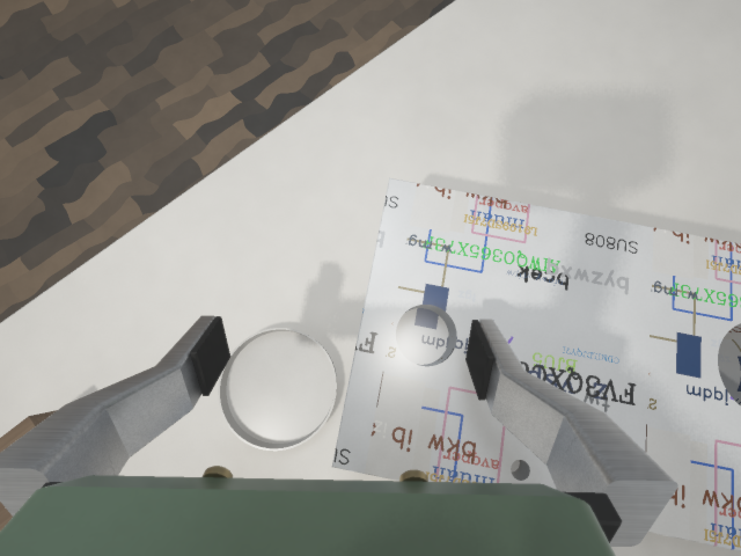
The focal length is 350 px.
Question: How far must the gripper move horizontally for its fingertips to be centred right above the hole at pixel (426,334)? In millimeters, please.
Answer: about 31 mm

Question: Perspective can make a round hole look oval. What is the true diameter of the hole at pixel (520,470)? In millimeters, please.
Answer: about 7 mm

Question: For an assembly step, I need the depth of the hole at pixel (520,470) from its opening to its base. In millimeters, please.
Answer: about 9 mm

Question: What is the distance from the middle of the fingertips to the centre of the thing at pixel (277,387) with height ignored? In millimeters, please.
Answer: about 49 mm

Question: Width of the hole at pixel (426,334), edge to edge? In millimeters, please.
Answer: about 25 mm

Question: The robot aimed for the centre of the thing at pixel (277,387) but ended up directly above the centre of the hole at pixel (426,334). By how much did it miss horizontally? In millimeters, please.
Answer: about 78 mm

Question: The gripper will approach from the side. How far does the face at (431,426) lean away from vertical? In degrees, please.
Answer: about 90 deg

